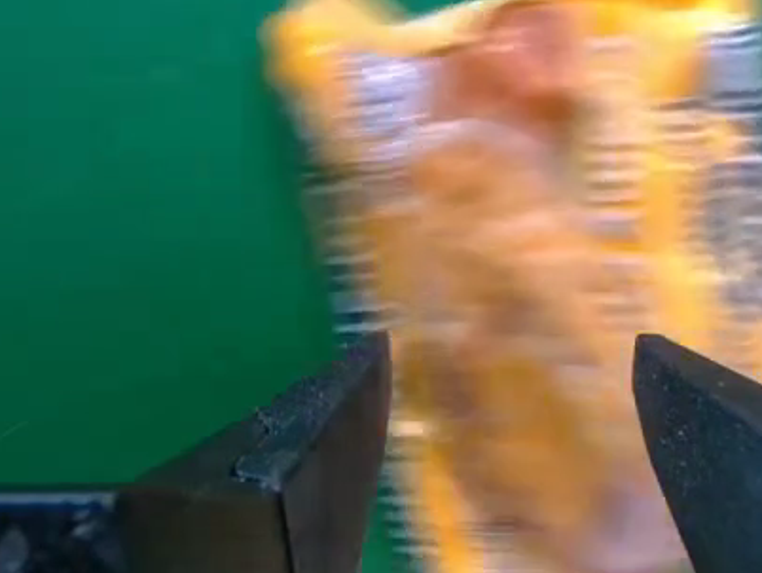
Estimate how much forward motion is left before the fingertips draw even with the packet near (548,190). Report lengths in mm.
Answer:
approximately 8 mm
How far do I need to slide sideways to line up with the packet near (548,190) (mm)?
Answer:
right by 6 mm
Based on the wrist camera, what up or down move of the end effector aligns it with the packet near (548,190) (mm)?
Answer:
up by 29 mm
